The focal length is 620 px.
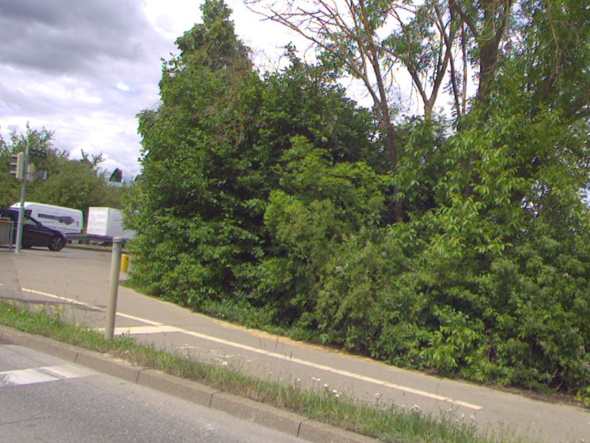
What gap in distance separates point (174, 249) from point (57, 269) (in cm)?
588

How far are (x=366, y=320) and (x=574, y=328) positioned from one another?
3551mm

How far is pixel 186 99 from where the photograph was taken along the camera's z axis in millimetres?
15901

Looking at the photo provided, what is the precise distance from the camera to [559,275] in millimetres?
9893

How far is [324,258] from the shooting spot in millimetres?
11508

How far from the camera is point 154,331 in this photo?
10.2 meters

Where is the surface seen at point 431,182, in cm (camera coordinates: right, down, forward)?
(264, -73, 1188)

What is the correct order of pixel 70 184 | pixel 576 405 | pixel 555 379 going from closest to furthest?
pixel 576 405 → pixel 555 379 → pixel 70 184

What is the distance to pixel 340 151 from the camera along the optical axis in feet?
45.5

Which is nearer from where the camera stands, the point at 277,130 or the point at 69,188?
the point at 277,130

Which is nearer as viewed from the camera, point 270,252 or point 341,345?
point 341,345

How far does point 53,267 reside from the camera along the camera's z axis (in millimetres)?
19139

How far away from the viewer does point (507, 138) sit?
36.2 feet

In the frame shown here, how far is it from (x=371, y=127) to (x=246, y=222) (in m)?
3.83

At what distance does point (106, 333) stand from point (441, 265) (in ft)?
17.5

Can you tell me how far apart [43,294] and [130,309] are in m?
1.79

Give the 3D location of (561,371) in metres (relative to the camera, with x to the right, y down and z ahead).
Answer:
(4.50, 2.44, 10.03)

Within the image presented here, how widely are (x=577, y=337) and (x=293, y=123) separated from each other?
735 centimetres

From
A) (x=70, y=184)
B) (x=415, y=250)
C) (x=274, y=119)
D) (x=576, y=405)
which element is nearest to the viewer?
(x=576, y=405)

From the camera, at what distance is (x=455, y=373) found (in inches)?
397

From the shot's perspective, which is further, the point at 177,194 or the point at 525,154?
the point at 177,194

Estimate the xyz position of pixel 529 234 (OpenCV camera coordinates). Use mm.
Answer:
(4613, 237, 11839)

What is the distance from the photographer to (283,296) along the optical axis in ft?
41.9
